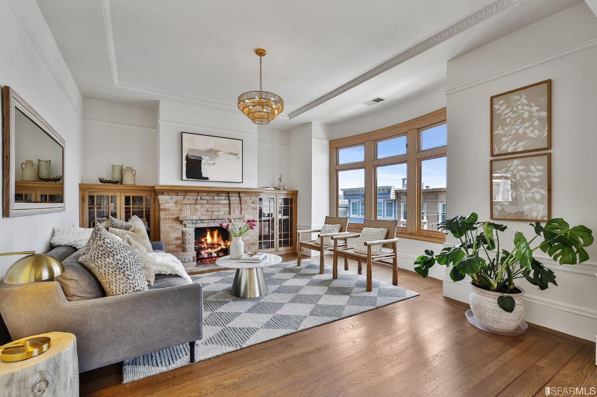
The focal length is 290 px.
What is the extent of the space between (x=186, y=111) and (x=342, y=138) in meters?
2.99

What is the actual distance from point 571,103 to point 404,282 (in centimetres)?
264

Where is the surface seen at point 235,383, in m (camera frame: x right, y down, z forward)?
(-0.40, 1.16, 1.79)

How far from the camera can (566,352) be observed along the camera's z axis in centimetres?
216

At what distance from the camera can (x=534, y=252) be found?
2684mm

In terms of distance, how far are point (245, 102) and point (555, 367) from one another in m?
3.52

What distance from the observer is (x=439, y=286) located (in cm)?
379

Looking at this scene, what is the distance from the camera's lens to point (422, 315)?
2.82 m

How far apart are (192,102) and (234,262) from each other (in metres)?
2.95

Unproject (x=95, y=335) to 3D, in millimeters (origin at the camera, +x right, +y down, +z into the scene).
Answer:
(-1156, 781, 1626)

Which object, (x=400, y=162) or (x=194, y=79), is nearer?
(x=194, y=79)

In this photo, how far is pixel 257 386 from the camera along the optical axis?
1754 millimetres

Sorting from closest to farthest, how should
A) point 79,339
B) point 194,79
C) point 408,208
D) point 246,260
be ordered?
point 79,339
point 246,260
point 194,79
point 408,208

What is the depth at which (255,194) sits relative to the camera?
5484mm

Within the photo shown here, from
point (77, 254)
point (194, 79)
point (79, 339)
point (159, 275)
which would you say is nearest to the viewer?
point (79, 339)

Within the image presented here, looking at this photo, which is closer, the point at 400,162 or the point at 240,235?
the point at 240,235

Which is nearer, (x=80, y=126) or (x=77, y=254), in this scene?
(x=77, y=254)

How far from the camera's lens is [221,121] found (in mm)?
5184

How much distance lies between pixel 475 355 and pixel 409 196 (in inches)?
114

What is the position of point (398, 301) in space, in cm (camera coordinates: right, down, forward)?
(111, 115, 318)

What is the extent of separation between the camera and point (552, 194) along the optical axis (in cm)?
252

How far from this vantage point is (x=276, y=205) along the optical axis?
6.01 meters

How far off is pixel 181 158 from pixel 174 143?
0.27m
